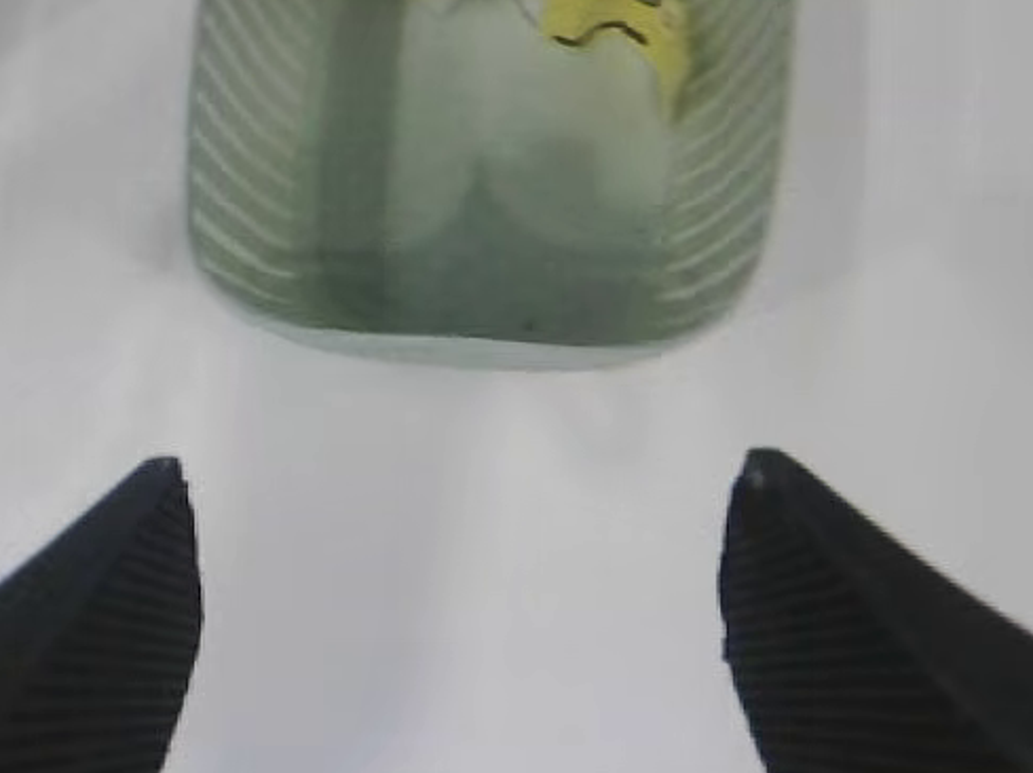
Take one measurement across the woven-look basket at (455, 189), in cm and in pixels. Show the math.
Physical span ≈ 15.5 cm
Edges: (193, 82), (786, 82)
Span in pixels = 786 − 193 = 593 px
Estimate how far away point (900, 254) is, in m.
0.34
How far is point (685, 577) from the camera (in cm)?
31.9
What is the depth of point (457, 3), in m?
0.37
